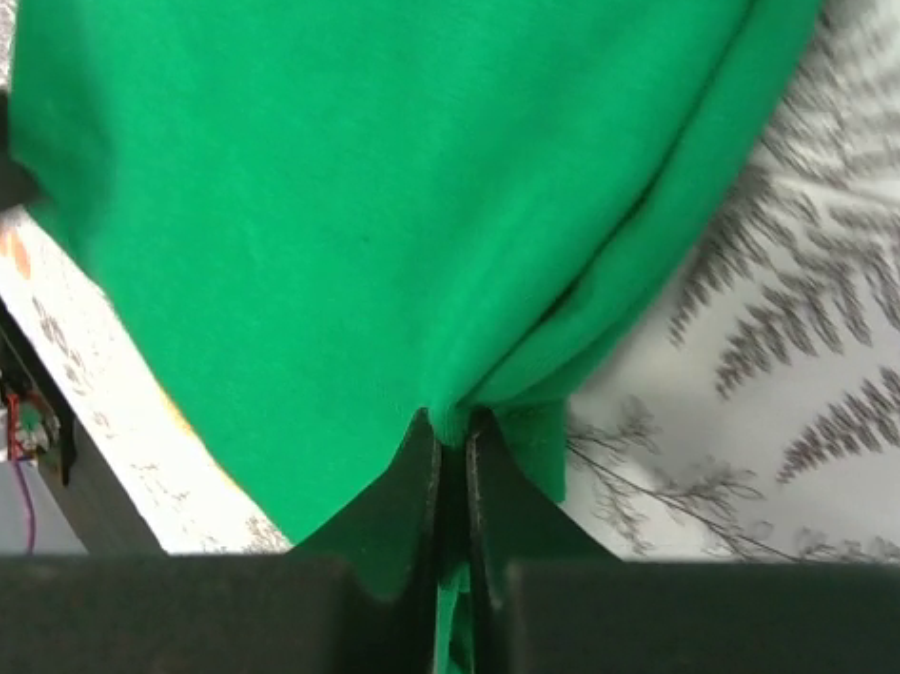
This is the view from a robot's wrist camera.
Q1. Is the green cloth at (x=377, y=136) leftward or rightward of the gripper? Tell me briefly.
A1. Left, that's it.

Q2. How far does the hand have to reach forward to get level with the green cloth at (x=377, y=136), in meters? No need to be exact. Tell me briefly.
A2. Close to 0.05 meters.

